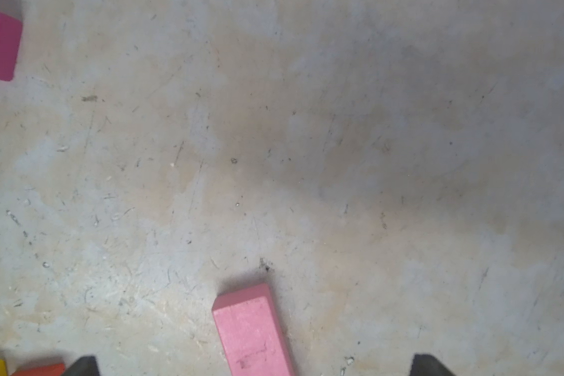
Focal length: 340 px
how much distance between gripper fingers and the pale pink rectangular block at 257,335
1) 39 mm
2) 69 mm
2

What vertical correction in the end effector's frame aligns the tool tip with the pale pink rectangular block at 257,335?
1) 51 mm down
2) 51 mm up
1

